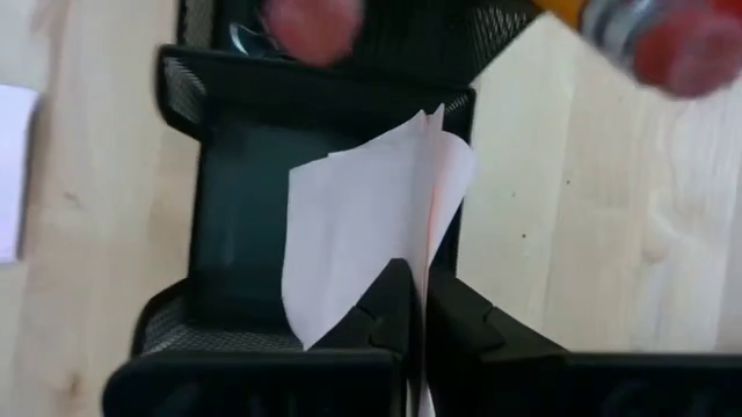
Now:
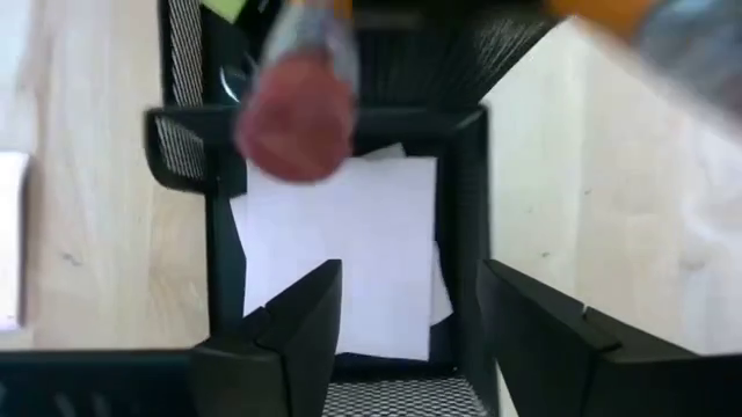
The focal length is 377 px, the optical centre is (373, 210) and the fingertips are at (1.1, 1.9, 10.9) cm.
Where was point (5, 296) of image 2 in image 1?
[4, 229]
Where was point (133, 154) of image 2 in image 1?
[141, 104]
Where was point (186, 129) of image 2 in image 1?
[191, 75]
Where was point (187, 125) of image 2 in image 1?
[193, 72]
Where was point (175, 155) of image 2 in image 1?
[179, 96]
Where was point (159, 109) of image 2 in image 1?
[171, 46]
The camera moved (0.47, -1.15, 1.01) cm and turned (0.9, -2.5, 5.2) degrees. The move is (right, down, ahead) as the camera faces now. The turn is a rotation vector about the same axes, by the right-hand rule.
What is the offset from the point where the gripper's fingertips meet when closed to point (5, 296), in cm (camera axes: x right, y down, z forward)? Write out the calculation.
Match in image 1: (4, 229)
Lens distortion: small
With the camera's turn undone = (4, 229) rotated by (-0.9, 2.5, -5.2) degrees = (38, 265)
Disparity in x = 38 − 5 = 33 px
Pixels from centre = 38 − 373 = -335 px
Depth = (focal length × move right − pixels from centre × move ahead) ÷ disparity = (377 × 0.47 − (-335) × 1.01) ÷ 33 = (177.19 − (-338.35)) ÷ 33 = 515.54 ÷ 33 = 15.6 cm
Right of the camera ≈ -15.4 cm
Down from the camera ≈ 3.6 cm
Offset = (right, down, depth) − fingertips = (-15.4, 3.6, 15.6) − (1.1, 1.9, 10.9) = (-16.5, 1.7, 4.7) cm
Would the fingertips close on that exact spot? no
